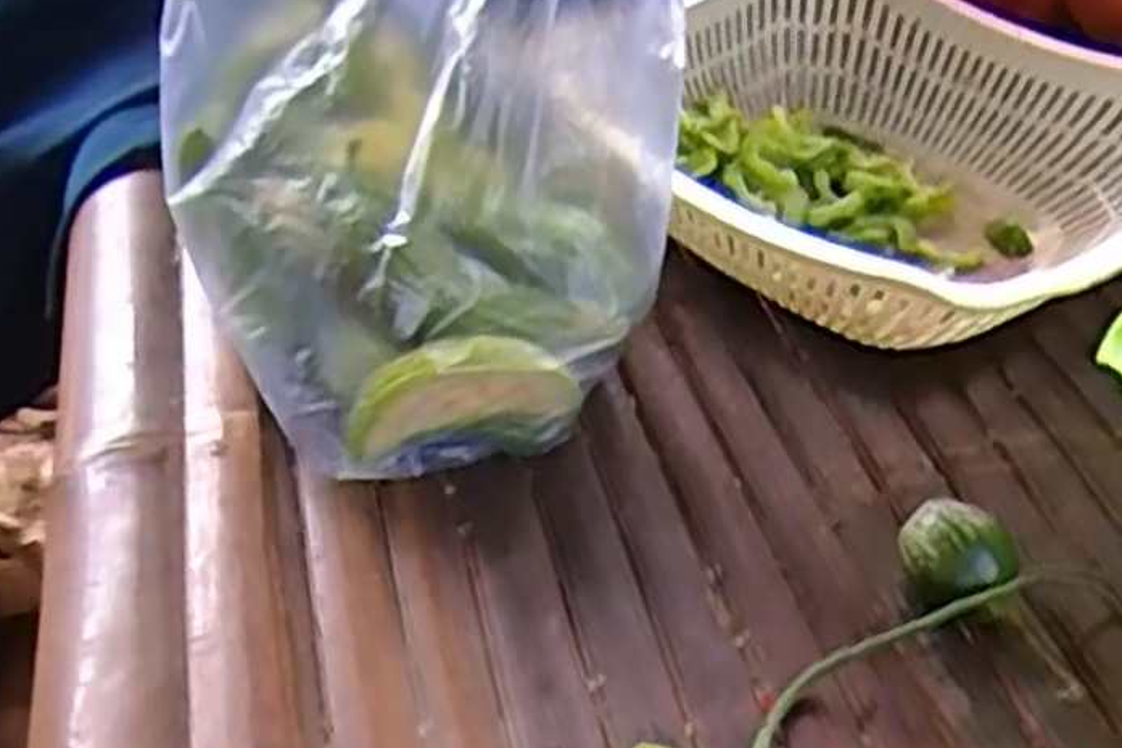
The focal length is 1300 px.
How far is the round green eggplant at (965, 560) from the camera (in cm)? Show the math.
Edge pixels: (903, 572), (1008, 534)
Real span ≈ 4.2 cm
Apparent span = √((1008 - 903)² + (572 - 534)²) = 112 px
Depth = focal length · real span / apparent span = 1300 · 4.2 / 112 = 48.8 cm
